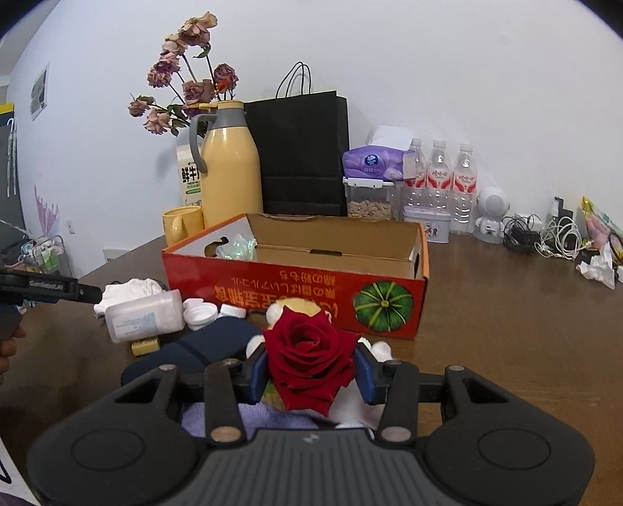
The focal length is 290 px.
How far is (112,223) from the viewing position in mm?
1094

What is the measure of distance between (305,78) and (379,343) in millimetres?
721

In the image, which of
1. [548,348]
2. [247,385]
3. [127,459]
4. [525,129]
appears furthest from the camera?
[525,129]

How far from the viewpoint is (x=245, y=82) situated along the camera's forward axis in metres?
0.677

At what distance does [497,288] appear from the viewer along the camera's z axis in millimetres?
379

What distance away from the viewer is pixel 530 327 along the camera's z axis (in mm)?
284

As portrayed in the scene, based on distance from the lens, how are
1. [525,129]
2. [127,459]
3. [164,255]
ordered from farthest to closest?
[525,129] > [164,255] > [127,459]

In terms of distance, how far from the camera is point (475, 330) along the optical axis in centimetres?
29.2

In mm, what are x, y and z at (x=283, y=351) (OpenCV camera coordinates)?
(-12, 29, 115)

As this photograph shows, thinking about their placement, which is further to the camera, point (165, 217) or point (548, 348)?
point (165, 217)

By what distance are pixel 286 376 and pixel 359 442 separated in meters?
0.066

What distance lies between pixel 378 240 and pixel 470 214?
322mm

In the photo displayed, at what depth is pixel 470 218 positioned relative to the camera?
626 millimetres

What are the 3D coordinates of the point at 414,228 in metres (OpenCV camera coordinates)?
(0.165, -0.086, 0.447)

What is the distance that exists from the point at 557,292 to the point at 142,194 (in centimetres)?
129.6

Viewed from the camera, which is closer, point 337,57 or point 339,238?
point 339,238

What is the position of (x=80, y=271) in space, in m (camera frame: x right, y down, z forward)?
(-1.466, -0.058, 1.388)

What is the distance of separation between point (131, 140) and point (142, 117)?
11.4 cm

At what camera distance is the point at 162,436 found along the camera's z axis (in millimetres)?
50

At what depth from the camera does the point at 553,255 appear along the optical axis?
1.656 ft

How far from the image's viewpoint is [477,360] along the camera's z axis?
0.246 meters

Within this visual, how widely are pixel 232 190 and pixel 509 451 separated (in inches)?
23.84

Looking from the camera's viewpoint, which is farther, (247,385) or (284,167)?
(284,167)
